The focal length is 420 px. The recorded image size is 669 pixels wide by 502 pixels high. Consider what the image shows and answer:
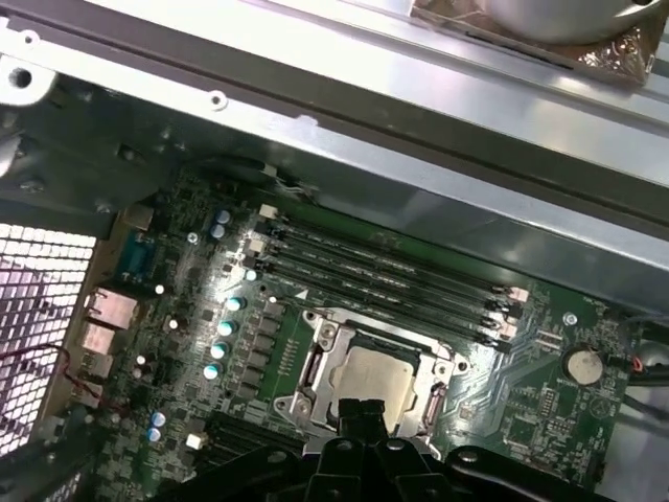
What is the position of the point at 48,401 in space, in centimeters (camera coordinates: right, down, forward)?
(-14.7, 7.6, 21.3)

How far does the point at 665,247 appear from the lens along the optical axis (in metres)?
0.10

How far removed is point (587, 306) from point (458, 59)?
178mm

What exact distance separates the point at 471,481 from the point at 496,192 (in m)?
0.07

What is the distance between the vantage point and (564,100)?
0.898ft

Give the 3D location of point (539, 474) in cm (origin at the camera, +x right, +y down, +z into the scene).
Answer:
(5.0, 5.2, 9.8)

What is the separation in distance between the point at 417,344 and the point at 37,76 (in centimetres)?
21.0

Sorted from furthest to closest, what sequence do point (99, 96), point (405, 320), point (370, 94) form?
point (405, 320), point (99, 96), point (370, 94)

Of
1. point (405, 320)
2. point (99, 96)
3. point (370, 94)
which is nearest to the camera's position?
point (370, 94)

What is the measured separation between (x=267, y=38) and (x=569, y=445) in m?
0.32

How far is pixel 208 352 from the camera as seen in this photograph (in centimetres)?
24.7

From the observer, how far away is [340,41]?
278 mm

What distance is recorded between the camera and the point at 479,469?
0.10 meters

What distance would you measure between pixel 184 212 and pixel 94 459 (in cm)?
15.6

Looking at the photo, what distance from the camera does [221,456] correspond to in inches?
9.46

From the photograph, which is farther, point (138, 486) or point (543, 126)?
point (543, 126)

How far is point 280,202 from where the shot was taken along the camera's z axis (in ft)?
0.81

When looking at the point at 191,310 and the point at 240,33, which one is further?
the point at 240,33

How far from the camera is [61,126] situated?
128 millimetres

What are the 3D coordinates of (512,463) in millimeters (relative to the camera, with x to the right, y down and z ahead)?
(45, 52, 102)

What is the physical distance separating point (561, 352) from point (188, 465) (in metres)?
0.23

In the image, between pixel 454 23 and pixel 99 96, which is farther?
pixel 454 23

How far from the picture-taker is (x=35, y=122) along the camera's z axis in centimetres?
11.9
